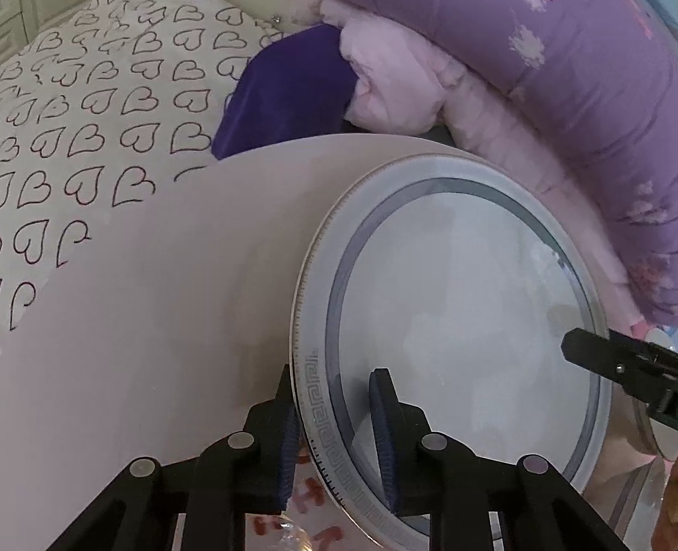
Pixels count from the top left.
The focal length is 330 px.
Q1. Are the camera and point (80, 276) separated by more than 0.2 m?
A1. No

